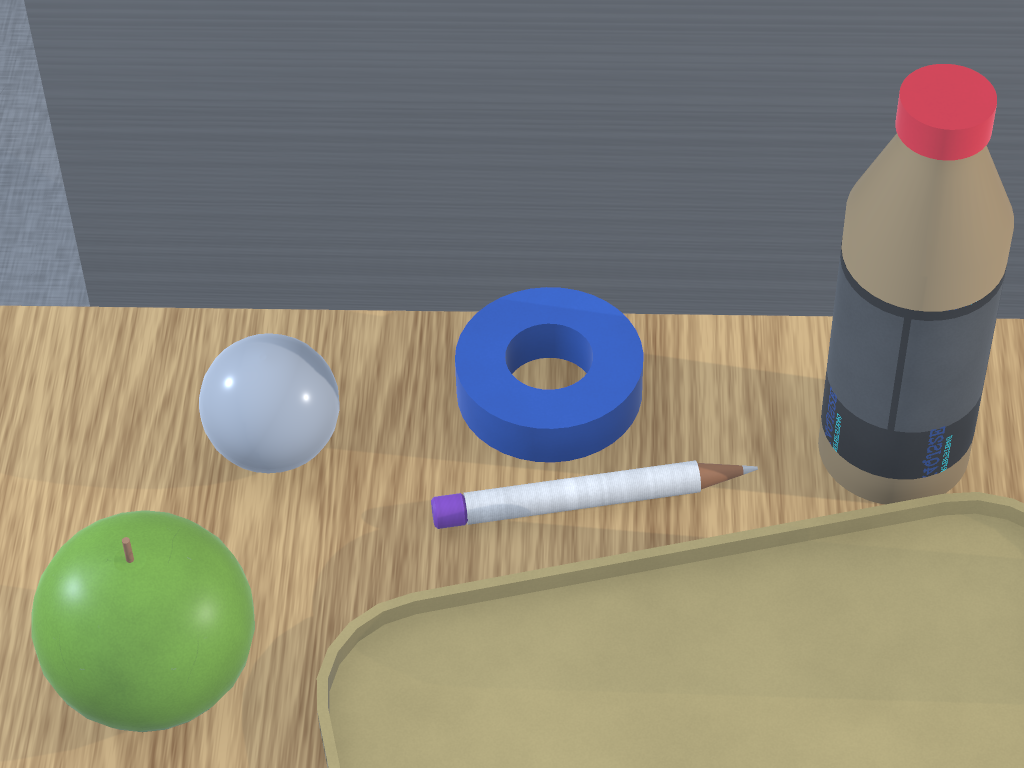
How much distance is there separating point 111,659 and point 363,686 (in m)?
0.093

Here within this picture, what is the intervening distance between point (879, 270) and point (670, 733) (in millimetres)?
166

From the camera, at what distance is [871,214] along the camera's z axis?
79.3 centimetres

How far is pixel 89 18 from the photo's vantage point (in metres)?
1.241

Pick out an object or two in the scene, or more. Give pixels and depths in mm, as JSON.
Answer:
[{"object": "ball", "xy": [269, 403], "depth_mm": 858}, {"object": "marker", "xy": [580, 492], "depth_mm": 873}]

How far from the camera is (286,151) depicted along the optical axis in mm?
1307

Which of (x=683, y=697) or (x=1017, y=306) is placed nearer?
(x=683, y=697)

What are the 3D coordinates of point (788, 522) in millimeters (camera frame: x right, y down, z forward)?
(97, 49, 875)

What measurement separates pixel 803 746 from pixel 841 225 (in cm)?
56.7

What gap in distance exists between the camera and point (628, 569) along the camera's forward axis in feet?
2.808

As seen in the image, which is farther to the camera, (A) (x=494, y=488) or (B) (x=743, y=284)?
(B) (x=743, y=284)

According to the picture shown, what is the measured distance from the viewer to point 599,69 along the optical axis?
125.6cm

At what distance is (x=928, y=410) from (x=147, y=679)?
10.84 inches

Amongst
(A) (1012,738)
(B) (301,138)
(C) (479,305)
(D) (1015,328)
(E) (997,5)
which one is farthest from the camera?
(C) (479,305)

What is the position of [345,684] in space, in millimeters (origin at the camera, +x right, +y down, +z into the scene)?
(-56, 100, 830)

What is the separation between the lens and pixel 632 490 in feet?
2.870

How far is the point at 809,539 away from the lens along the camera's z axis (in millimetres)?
866

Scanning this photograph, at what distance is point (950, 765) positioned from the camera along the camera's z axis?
0.806 metres
